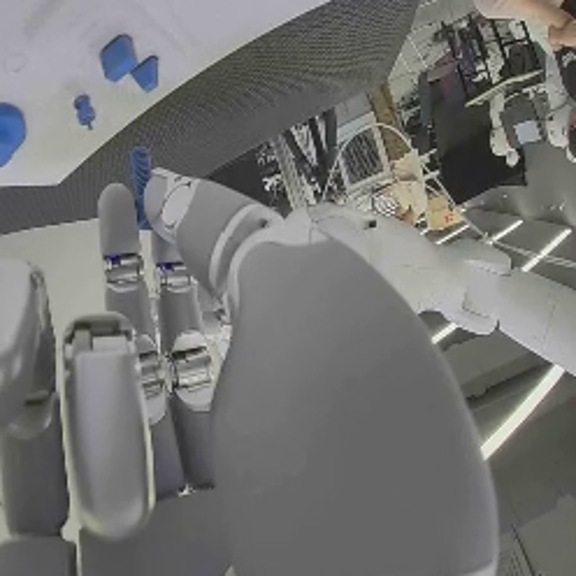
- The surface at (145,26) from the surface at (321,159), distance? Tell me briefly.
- Roughly 24.6 inches.
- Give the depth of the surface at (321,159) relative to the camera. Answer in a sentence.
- It's 29.8 inches away.
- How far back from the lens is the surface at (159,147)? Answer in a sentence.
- The camera is 16.2 inches from the surface at (159,147).
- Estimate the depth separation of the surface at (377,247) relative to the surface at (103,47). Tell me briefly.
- Just about 7.0 inches.
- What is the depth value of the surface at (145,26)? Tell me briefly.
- Depth: 6.6 inches.
